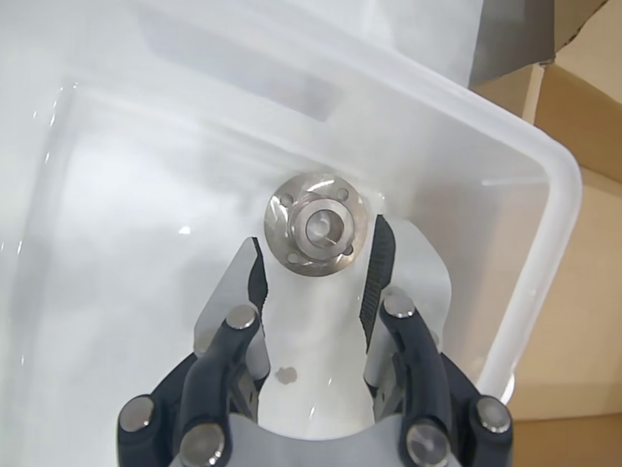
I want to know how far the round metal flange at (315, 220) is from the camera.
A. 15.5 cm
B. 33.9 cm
A
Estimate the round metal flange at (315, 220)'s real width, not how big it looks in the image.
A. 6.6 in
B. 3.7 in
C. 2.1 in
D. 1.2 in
C
